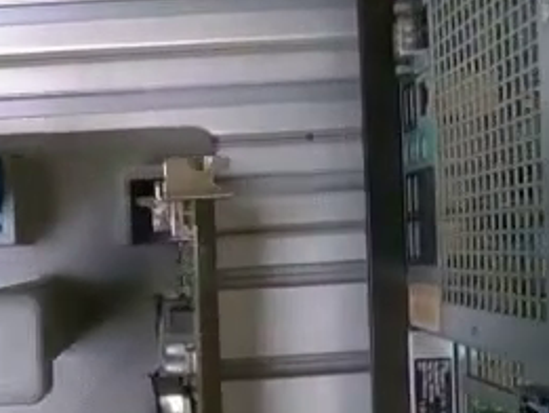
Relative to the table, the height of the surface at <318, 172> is 0.0 cm.
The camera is 35.9 cm above the table.
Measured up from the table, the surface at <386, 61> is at 1.8 cm.
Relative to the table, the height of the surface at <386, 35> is 1.8 cm.
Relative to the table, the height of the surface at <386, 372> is 1.6 cm.
